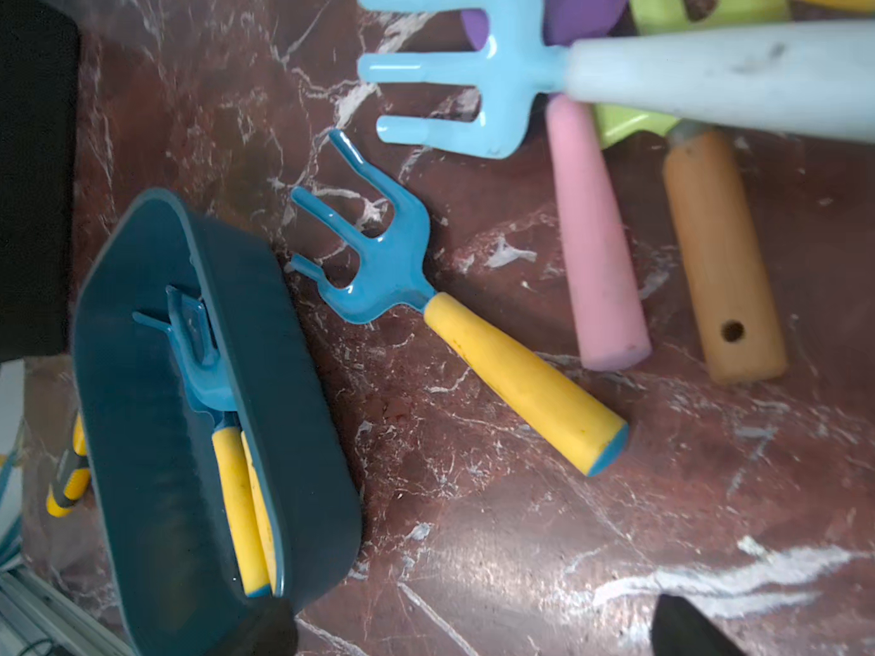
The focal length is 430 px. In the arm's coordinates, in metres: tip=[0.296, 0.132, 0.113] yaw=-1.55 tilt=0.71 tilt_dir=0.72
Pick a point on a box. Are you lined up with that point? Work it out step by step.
Box: pixel (307, 422)
Where the gripper would land if lowered straight down: (588, 511)
Error right in the image ≈ -0.146 m
Error up in the image ≈ 0.033 m
Image right, in the arm's axes = (cos(yaw), sin(yaw)) = (cos(-1.55), sin(-1.55)) = (0.021, -1.000)
Image up, in the arm's axes = (-sin(yaw), cos(yaw)) = (1.000, 0.021)
Move = error right · image right + error up · image up = -0.146 · (0.021, -1.000) + 0.033 · (1.000, 0.021) = (0.030, 0.147) m
New position = tip + move = (0.296, 0.132) + (0.030, 0.147) = (0.326, 0.279) m
Length of the move = √(0.030² + 0.147²) = 0.150 m
Lined up (within 0.02 m)? 0.150 ≥ 0.02, so no
